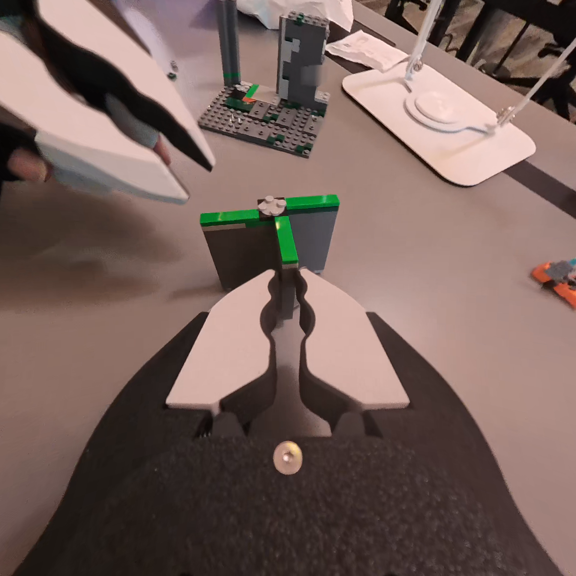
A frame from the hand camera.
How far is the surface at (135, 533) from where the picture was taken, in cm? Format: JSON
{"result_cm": 4.0}

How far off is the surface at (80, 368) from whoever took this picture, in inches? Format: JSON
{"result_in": 6.1}

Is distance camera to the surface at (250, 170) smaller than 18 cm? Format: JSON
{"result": false}

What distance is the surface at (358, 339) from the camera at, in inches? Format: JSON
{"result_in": 3.3}

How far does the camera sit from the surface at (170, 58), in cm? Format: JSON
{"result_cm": 31.7}

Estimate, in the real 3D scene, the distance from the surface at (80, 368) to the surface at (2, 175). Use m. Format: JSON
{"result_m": 0.113}

